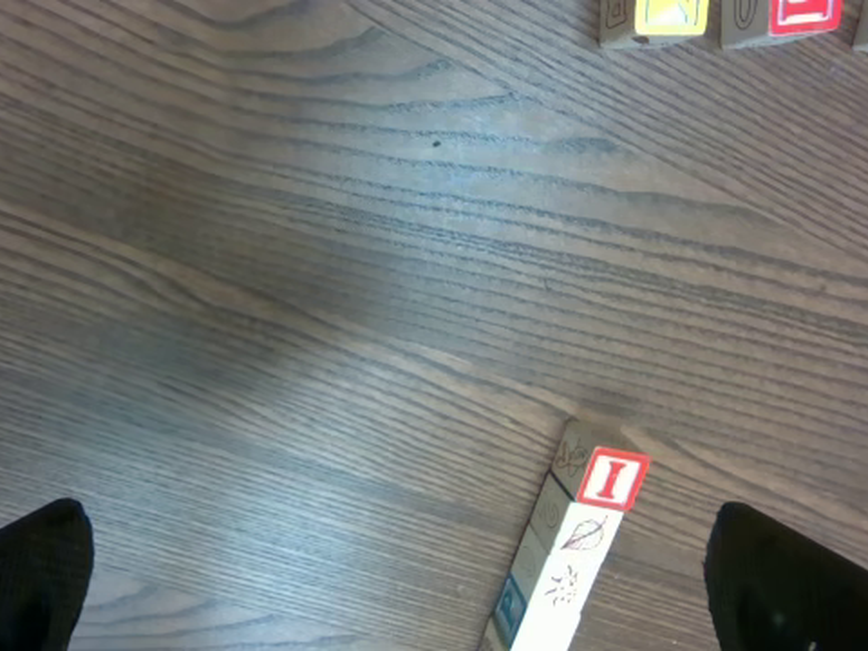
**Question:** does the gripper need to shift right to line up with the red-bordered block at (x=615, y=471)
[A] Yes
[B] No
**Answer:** [A]

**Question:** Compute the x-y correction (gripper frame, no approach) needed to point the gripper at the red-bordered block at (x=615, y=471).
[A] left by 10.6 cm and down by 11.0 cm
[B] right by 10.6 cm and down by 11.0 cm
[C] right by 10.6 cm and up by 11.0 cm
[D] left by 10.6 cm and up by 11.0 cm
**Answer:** [B]

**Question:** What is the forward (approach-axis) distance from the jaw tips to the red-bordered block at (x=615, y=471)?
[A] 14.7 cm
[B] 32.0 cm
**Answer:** [A]

